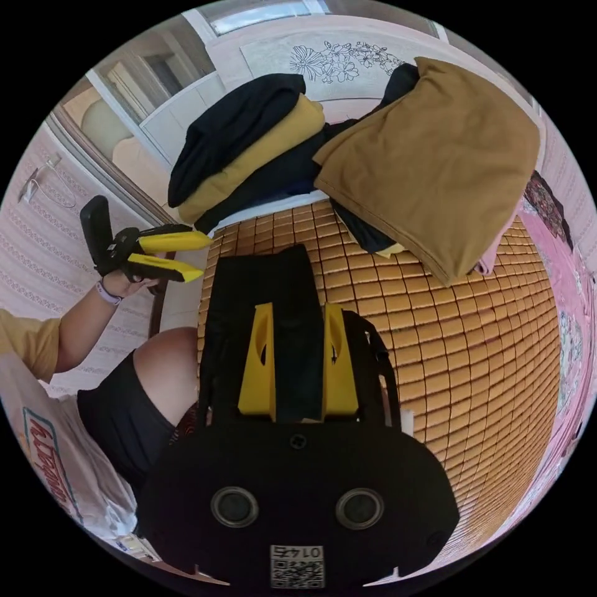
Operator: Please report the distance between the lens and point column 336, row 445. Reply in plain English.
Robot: The camera is 42 mm from point column 336, row 445.
